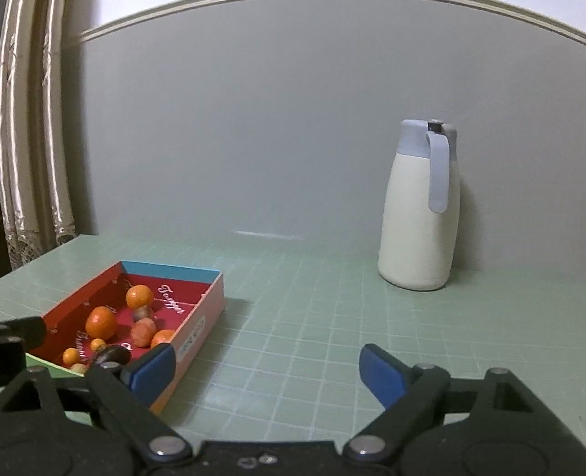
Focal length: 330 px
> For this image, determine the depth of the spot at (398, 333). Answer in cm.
about 40.5 cm
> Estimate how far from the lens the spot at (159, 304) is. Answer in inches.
about 17.7 in
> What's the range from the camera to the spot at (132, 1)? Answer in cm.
about 61.8 cm
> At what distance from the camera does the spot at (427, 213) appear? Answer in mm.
about 473 mm
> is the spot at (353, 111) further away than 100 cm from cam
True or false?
false
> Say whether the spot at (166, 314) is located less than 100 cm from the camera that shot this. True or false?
true
